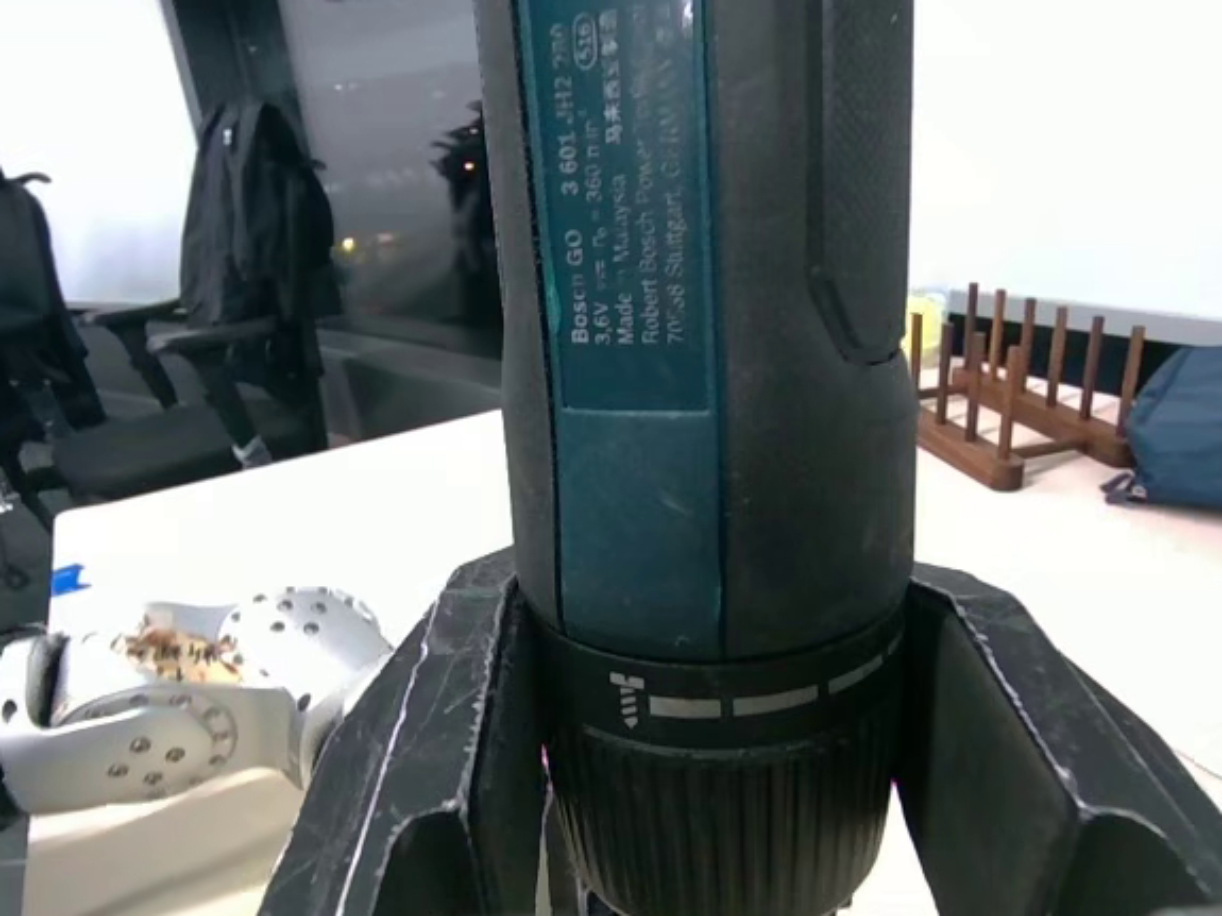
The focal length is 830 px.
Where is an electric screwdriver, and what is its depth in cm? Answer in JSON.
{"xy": [700, 132], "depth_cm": 5.9}
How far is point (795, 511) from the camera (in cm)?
6.6
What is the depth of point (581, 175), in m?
0.062
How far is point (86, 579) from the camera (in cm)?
54.2
